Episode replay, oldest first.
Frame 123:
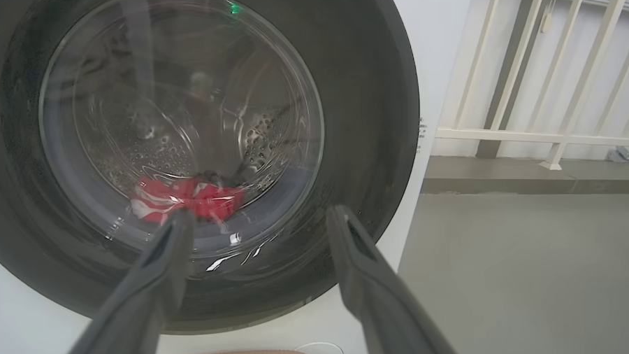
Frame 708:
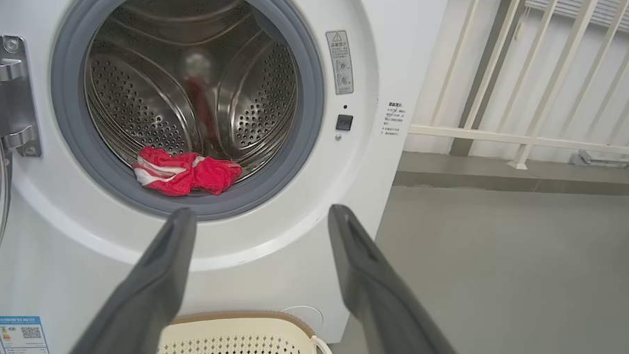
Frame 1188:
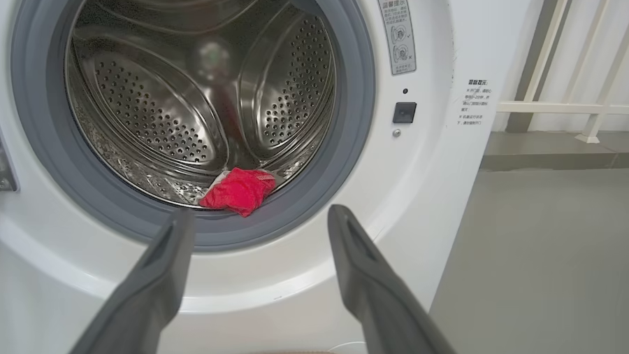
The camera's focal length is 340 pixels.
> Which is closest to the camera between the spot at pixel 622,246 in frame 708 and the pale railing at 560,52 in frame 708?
The spot at pixel 622,246 in frame 708, it seems.
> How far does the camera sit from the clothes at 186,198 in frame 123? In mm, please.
I'd say 462 millimetres.
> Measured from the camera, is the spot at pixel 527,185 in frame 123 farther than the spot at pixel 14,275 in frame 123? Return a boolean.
True
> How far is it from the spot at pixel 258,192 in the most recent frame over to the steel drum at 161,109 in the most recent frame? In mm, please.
Straight line: 344 millimetres.
